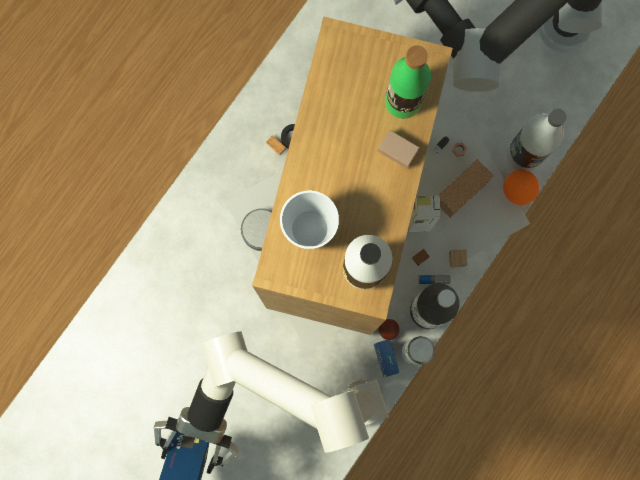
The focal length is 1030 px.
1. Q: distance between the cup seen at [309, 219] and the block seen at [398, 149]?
0.18 metres
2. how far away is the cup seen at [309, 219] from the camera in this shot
1.64 metres
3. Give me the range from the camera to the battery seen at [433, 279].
2.09 metres
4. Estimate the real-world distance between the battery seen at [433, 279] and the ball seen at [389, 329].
0.14 metres
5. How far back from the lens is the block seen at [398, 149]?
1.64 metres
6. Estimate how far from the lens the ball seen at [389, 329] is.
2.05 metres
